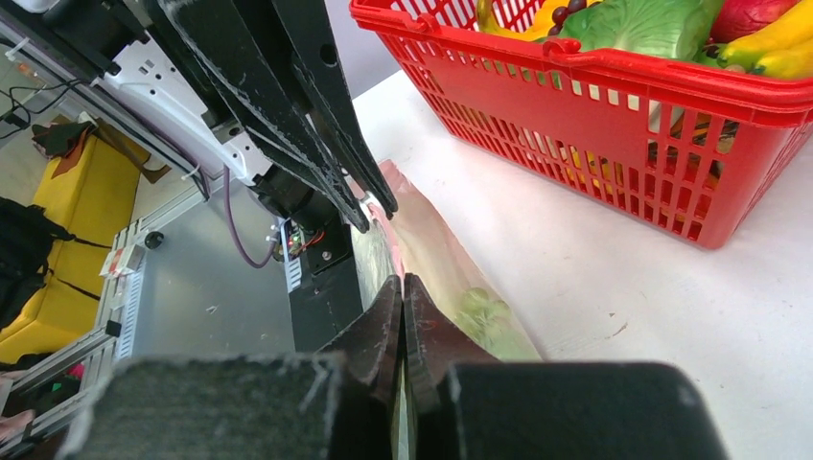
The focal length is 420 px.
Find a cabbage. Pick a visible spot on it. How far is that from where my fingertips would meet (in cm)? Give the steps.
Where the fingertips would meet: at (403, 283), depth ≈ 14.9 cm
Cabbage: at (656, 28), depth ≈ 35.0 cm
Ahead = object depth - fingertip depth = 35.0 - 14.9 = 20.1 cm
Right of the fingertips ≈ 21.4 cm
Down from the fingertips ≈ -19.3 cm
Straight-line distance = sqrt(ahead^2 + right^2 + down^2) = sqrt(20.1^2 + 21.4^2 + (-19.3)^2) = 35.1 cm
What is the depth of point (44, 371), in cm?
79.2
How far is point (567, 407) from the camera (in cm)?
3.1
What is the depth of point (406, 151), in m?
0.668
